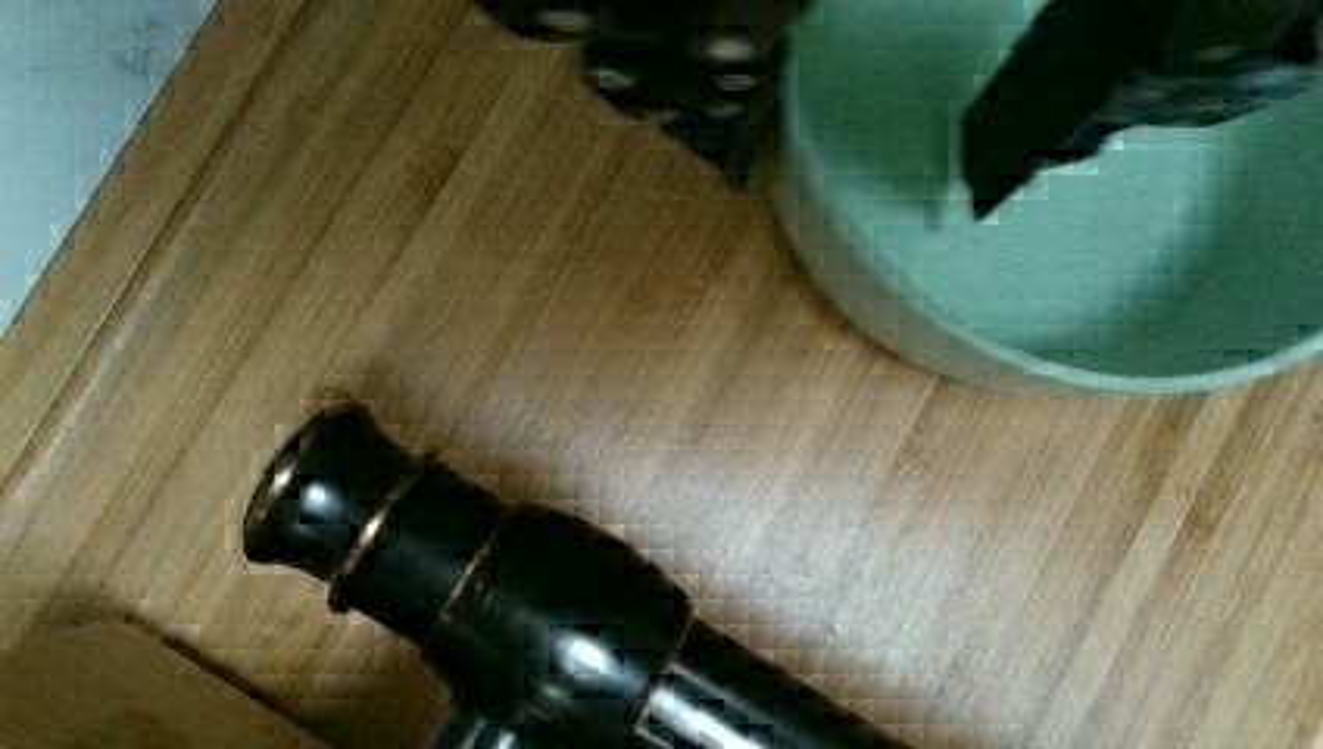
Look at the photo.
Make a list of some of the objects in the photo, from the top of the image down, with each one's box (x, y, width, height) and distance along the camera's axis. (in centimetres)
black faucet: [243, 406, 659, 343]; 12.0 cm
brown cardboard box: [0, 621, 325, 128]; 15.8 cm

